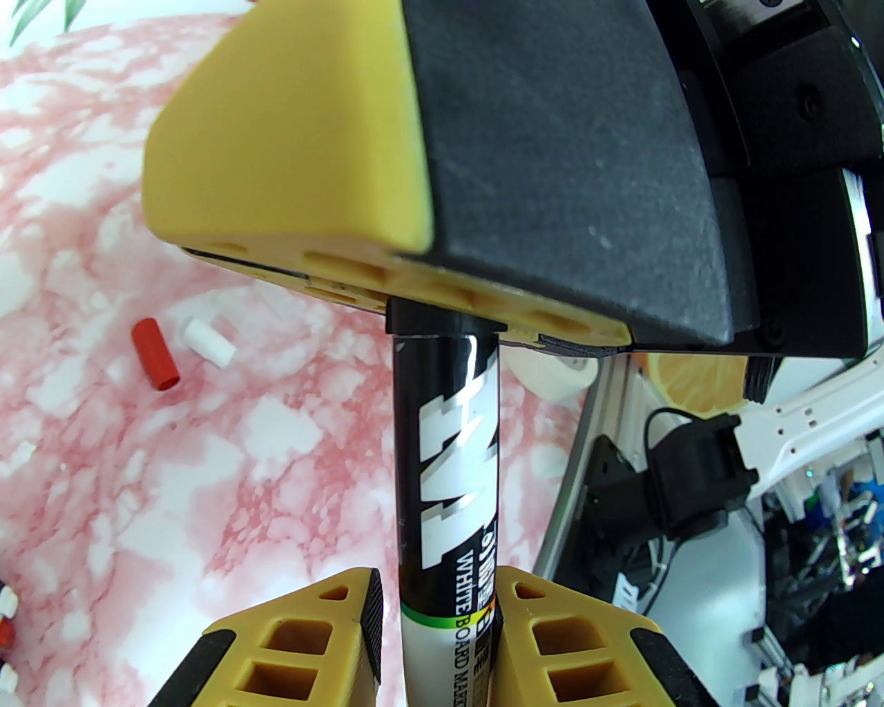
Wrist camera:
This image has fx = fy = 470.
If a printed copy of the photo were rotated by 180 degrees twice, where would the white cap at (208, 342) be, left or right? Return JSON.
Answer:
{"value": "left"}
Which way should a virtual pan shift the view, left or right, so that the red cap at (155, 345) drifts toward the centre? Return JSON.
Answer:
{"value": "left"}
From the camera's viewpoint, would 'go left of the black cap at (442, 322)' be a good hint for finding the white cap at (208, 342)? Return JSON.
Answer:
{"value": "yes"}
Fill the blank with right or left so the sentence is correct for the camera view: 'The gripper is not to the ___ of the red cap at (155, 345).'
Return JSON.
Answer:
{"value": "left"}
